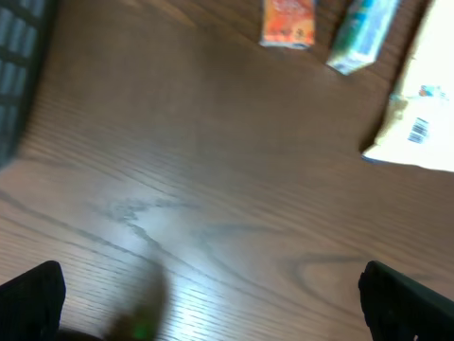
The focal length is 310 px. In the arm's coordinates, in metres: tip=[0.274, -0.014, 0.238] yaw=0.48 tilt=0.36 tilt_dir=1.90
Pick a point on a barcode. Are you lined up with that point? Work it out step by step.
Barcode: at (418, 135)
Where the gripper would land: (195, 178)
Offset right in the picture ≈ 0.216 m
Offset up in the picture ≈ 0.050 m
Picture right, in the arm's axes = (cos(yaw), sin(yaw)) = (cos(0.48), sin(0.48)) = (0.887, 0.462)
Picture up, in the arm's axes = (-sin(yaw), cos(yaw)) = (-0.462, 0.887)
Move = offset right × picture right + offset up × picture up = 0.216 × (0.887, 0.462) + 0.050 × (-0.462, 0.887) = (0.168, 0.144) m
Target = tip + move = (0.274, -0.014) + (0.168, 0.144) = (0.442, 0.130) m
Distance to move = √(0.168² + 0.144²) = 0.221 m
Lined up (within 0.02 m)? 0.221 ≥ 0.02, so no
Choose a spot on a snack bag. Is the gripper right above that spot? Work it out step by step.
Snack bag: at (288, 31)
Where the gripper would land: (195, 178)
Offset right in the picture ≈ 0.087 m
Offset up in the picture ≈ 0.148 m
Picture right, in the arm's axes = (cos(yaw), sin(yaw)) = (cos(0.48), sin(0.48)) = (0.887, 0.462)
Picture up, in the arm's axes = (-sin(yaw), cos(yaw)) = (-0.462, 0.887)
Move = offset right × picture right + offset up × picture up = 0.087 × (0.887, 0.462) + 0.148 × (-0.462, 0.887) = (0.009, 0.171) m
Target = tip + move = (0.274, -0.014) + (0.009, 0.171) = (0.283, 0.157) m
Distance to move = √(0.009² + 0.171²) = 0.171 m
Lined up (within 0.02 m)? 0.171 ≥ 0.02, so no
